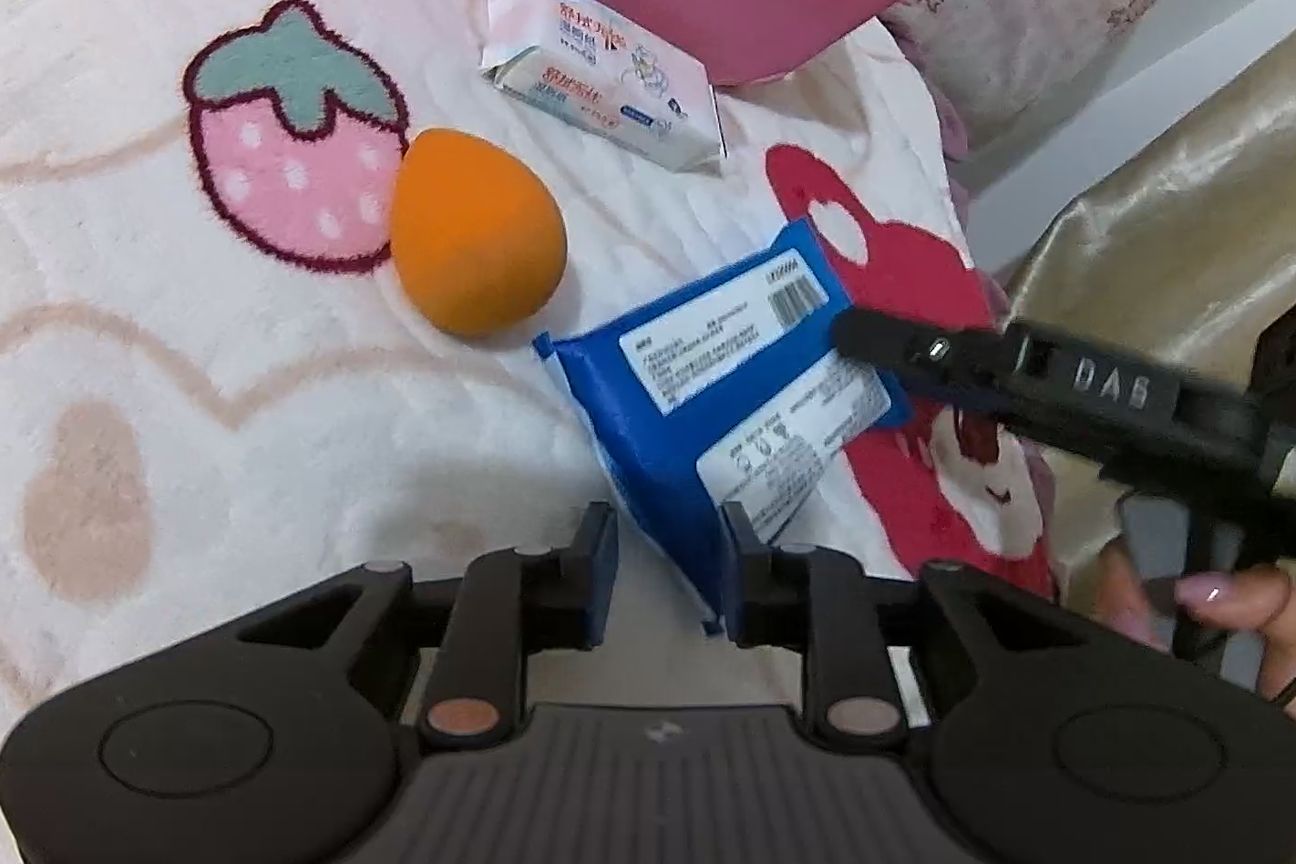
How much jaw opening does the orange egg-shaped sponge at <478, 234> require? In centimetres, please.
around 4.1 centimetres
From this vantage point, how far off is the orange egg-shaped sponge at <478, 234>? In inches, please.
around 5.5 inches
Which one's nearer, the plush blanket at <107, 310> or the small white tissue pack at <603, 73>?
the plush blanket
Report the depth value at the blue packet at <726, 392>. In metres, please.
around 0.180 metres
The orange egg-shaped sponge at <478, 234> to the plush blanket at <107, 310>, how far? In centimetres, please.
around 8.3 centimetres
